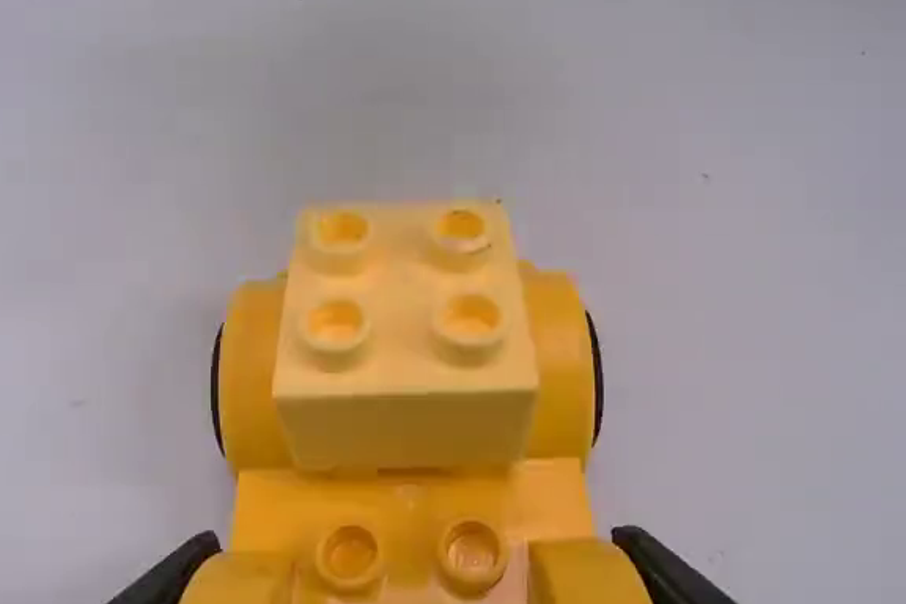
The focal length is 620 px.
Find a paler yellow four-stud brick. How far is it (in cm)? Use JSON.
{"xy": [406, 335], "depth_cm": 7.8}
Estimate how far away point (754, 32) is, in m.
0.205
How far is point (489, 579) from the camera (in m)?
0.077
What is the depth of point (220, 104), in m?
0.181
